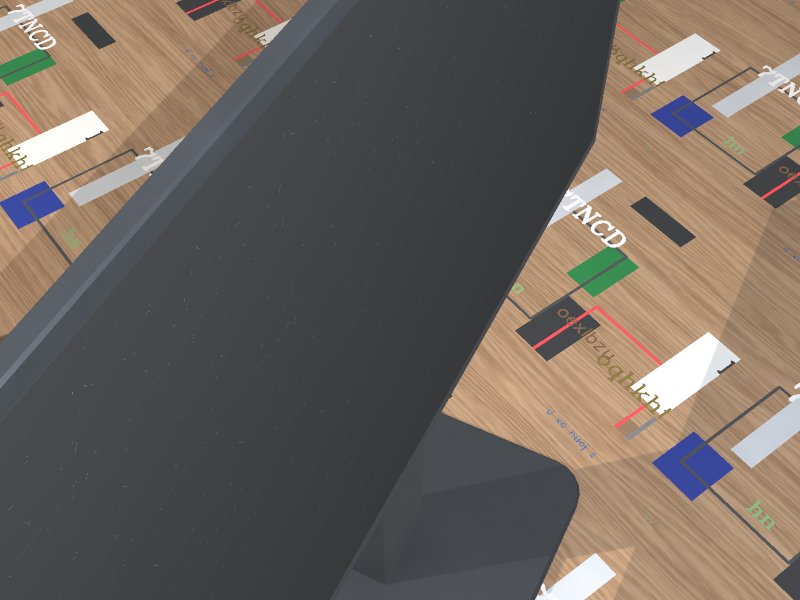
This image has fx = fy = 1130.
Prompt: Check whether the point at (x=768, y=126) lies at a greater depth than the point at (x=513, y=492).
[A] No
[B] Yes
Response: B

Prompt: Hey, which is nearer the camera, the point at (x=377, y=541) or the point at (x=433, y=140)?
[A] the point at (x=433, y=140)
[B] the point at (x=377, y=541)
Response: A

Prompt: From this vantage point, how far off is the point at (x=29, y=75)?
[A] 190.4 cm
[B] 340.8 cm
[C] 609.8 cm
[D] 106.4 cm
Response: D

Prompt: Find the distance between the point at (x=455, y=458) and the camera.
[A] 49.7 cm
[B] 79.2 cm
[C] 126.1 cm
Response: B

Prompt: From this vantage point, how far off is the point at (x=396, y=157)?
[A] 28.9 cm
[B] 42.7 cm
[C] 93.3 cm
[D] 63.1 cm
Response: B

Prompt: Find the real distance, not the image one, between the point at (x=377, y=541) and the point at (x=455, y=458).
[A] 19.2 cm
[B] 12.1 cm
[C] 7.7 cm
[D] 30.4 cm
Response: B

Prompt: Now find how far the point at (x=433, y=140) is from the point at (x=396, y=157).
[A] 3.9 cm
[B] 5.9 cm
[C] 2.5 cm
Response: A

